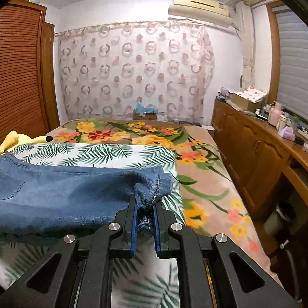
- the floral blanket at x=193, y=151 depth estimate (centimetres): 88.2
- the spot at pixel x=88, y=95 depth estimate (centimetres): 183.5
- farther one between the spot at pixel x=252, y=200 and the spot at pixel x=136, y=37: spot at pixel x=136, y=37
- estimated depth of the spot at pixel x=198, y=135 (centimetres): 122.0
- the spot at pixel x=93, y=243 depth (from camera) (centimetres): 5.6
- which nearer the spot at pixel x=168, y=87 vs the spot at pixel x=247, y=202: spot at pixel x=247, y=202
